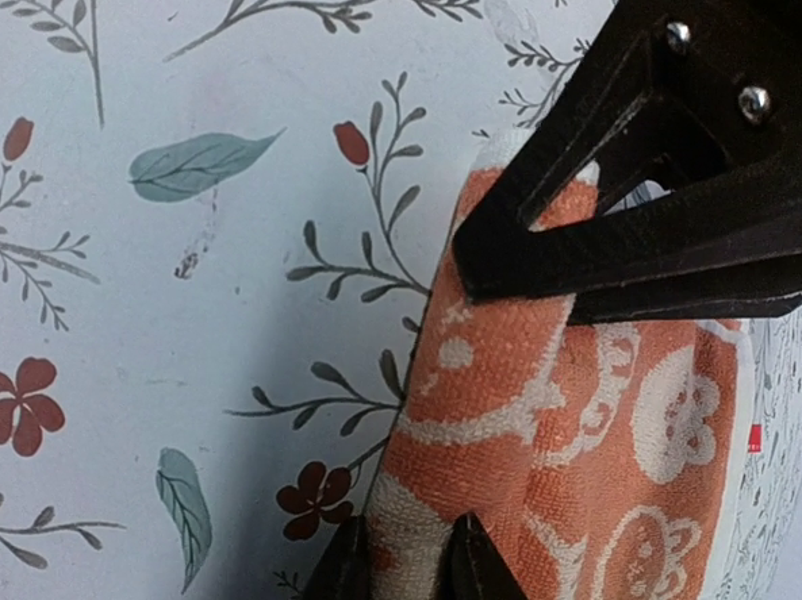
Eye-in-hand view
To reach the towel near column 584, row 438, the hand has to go right.
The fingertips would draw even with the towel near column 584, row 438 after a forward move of 0.020 metres.
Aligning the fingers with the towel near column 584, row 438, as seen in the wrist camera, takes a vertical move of 0.008 metres up.
